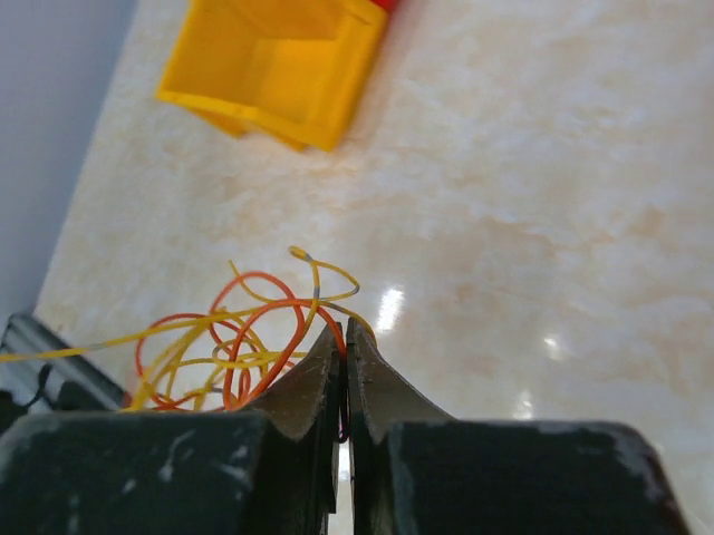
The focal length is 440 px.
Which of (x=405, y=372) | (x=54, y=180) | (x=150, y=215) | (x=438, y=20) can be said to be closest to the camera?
(x=405, y=372)

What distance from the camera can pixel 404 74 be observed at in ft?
1.155

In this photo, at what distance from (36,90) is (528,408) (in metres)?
0.718

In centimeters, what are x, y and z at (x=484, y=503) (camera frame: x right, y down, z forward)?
(0.9, 1.6, 3.0)

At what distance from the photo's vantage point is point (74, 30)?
2.002ft

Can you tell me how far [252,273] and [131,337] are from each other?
183 mm

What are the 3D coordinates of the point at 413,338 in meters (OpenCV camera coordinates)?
(0.040, 0.047, 0.307)

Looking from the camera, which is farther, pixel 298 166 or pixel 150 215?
pixel 150 215

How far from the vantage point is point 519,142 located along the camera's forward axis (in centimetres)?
29.3

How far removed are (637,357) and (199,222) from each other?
39.8 centimetres

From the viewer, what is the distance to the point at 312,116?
335 millimetres

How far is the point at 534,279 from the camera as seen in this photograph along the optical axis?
27.2cm

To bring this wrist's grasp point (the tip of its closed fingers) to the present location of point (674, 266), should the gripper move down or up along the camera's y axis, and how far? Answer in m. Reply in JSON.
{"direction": "up", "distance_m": 0.022}

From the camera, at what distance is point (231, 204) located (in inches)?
17.05

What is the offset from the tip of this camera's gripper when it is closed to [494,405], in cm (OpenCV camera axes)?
(8.9, 6.3, 12.1)

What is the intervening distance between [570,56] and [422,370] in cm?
23.1

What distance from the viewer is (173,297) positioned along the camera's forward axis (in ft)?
1.491

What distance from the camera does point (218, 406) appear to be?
39.2 centimetres

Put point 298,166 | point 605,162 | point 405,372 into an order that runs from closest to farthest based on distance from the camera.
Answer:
point 605,162 < point 405,372 < point 298,166

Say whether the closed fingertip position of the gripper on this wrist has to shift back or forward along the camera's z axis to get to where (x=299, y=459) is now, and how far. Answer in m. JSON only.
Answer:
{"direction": "back", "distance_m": 0.104}

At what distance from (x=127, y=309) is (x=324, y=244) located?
27.5 cm

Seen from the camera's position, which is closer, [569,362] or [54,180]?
[569,362]

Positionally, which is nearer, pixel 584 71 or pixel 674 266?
pixel 674 266

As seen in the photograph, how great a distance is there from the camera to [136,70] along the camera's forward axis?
0.585 metres

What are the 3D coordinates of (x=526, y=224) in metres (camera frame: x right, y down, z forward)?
(0.109, -0.030, 0.281)

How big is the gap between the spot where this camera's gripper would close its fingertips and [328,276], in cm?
20.7

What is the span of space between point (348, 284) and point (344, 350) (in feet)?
0.754
